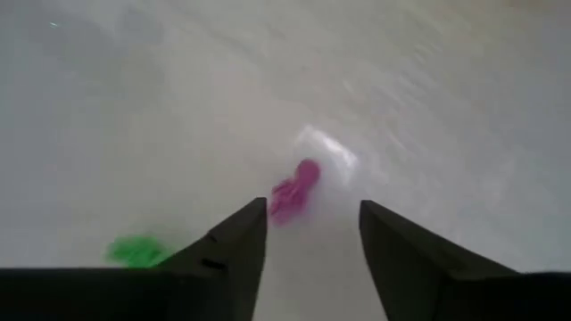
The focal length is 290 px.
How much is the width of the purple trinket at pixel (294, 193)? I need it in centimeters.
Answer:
1.7
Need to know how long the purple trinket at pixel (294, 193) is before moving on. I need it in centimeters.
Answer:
3.5
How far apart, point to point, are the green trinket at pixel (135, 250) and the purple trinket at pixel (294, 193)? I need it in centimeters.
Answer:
8.5
